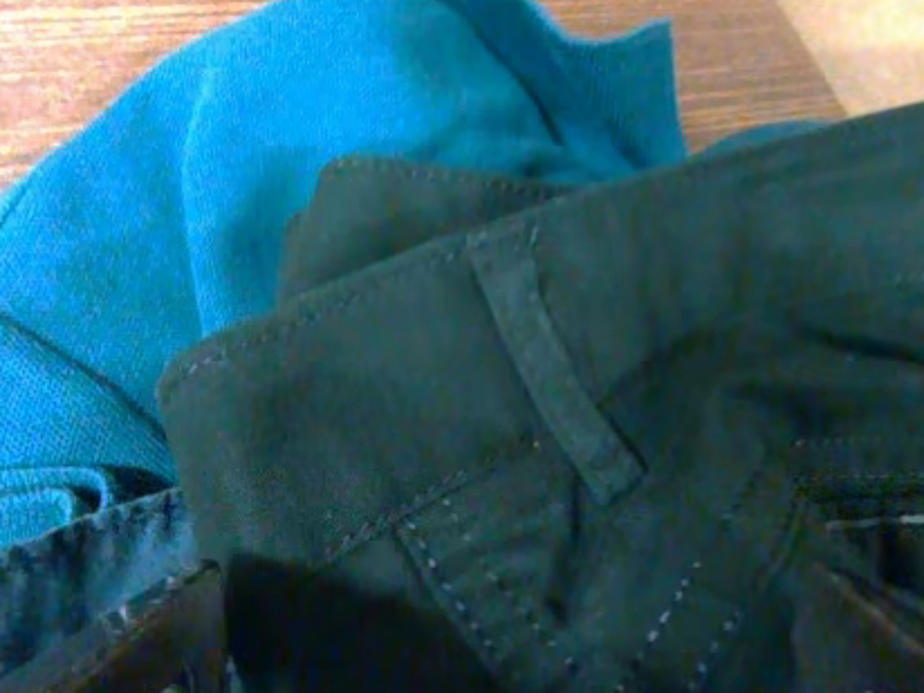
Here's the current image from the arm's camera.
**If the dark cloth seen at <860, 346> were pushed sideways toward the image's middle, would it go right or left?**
left

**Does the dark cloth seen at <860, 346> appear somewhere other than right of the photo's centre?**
no

